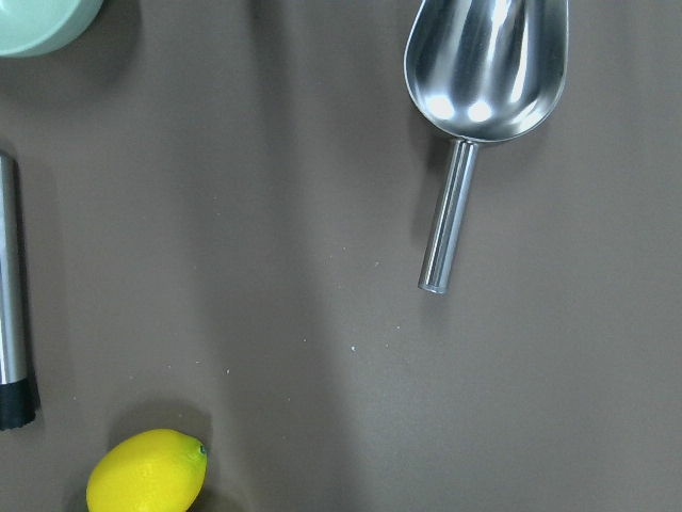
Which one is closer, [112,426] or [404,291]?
[404,291]

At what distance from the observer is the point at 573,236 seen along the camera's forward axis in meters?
0.35

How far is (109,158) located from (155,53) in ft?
0.28

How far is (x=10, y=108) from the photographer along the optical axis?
370mm

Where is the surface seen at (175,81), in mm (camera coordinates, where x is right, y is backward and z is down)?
(-122, -360, -126)

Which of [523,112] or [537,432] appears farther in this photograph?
[537,432]

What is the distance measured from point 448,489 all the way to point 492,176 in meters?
0.24

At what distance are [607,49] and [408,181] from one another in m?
0.16

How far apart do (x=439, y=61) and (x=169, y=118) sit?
0.20 meters

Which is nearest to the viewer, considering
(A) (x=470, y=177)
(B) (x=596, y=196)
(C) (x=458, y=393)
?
(A) (x=470, y=177)

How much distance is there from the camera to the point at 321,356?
0.38 metres

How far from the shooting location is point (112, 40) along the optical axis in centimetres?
36.0

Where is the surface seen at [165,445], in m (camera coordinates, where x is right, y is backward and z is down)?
(-0.127, -0.353, 0.137)

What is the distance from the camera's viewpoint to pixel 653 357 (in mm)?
359

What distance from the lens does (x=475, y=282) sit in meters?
0.36

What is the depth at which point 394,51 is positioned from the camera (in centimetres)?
34.8

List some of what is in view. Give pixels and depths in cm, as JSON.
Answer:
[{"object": "metal scoop", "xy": [486, 63], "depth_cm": 32.4}]

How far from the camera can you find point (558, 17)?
0.31 m
